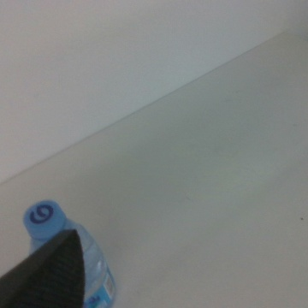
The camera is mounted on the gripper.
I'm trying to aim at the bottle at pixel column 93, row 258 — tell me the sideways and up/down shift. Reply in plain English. The offset is 3.9 inches left and 6.4 inches down.
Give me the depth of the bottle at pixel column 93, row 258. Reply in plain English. Approximately 15.1 inches.
